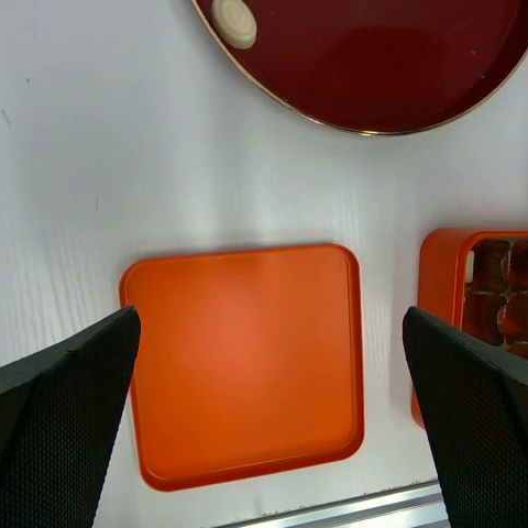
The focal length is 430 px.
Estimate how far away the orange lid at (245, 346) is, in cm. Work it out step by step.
Physical span ≈ 18.6 cm
Edges: (236, 252), (259, 475)
Span in pixels = √((259 - 236)² + (475 - 252)²) = 224 px
Depth = focal length × physical span / span in pixels = 430 × 18.6 / 224 = 35.7 cm
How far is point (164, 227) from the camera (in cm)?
32.0
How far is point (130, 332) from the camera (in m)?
0.141
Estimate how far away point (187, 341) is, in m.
0.334
